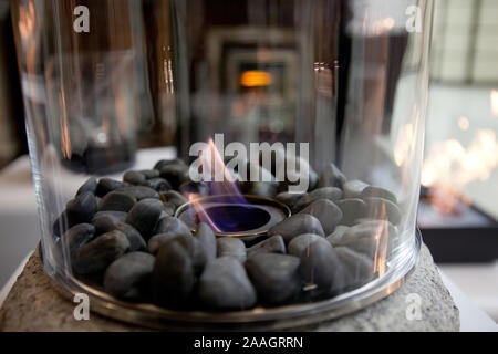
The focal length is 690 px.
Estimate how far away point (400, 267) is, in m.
0.457
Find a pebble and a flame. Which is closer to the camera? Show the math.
Pebble: pixel (173, 277), depth ≈ 39.9 cm
Flame: pixel (214, 184), depth ≈ 58.7 cm
Comparison: 39.9 < 58.7
Closer: pebble
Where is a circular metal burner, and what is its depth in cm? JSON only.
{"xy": [236, 215], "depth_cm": 52.6}
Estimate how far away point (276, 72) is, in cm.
69.7
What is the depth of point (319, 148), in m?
0.628
